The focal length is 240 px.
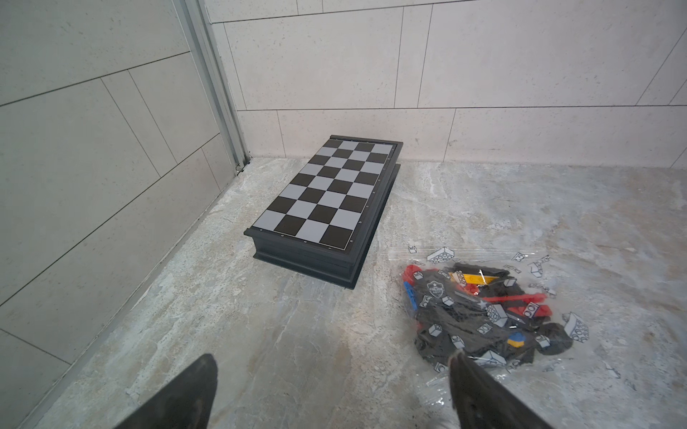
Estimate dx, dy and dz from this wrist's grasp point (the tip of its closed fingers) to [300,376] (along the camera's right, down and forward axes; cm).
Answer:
(-2.4, 6.0, 9.8)

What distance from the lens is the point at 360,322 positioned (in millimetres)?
218

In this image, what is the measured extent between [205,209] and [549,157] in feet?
1.974

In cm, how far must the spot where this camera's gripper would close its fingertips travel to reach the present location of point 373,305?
14.3

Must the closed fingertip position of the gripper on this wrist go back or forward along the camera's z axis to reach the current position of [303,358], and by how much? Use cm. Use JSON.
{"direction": "forward", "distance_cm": 10.7}

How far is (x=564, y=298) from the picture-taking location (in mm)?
222

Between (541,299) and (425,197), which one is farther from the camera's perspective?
(425,197)

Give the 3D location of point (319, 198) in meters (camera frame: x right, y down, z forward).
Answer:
(-0.015, -0.034, 0.293)

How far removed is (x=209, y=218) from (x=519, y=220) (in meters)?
0.410

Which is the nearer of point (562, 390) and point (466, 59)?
point (562, 390)

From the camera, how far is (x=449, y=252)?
24.1cm

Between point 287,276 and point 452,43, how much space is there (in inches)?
14.61

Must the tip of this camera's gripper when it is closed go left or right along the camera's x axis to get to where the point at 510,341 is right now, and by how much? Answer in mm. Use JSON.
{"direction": "right", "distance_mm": 130}

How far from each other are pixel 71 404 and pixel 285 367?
0.170 m

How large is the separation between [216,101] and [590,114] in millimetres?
594

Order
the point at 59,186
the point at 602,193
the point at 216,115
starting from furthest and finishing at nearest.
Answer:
the point at 216,115
the point at 602,193
the point at 59,186

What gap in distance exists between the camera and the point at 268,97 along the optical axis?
1.410 ft

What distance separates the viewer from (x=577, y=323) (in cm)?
16.8

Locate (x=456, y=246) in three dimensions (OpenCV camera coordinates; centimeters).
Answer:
(14.2, 2.0, 27.4)

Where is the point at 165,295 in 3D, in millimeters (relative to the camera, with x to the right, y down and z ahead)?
(-178, 66, 257)

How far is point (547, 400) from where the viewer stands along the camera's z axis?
0.169m

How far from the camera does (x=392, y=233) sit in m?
0.295

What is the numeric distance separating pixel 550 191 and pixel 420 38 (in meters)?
0.270

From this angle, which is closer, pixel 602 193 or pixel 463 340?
pixel 463 340

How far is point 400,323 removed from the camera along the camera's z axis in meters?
0.215

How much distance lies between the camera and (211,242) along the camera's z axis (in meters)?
0.308

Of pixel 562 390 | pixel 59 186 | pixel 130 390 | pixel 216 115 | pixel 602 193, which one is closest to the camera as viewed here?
pixel 562 390
